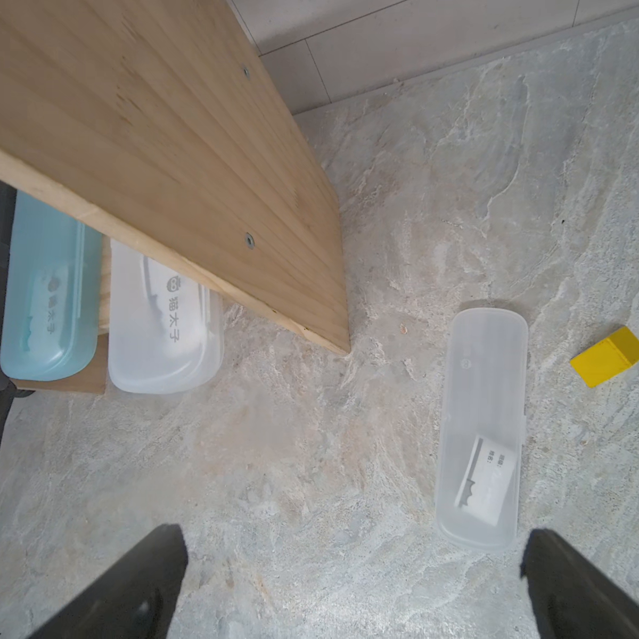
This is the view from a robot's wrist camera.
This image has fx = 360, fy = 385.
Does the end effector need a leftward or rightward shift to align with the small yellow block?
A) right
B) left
A
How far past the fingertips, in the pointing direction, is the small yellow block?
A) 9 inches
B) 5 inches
A
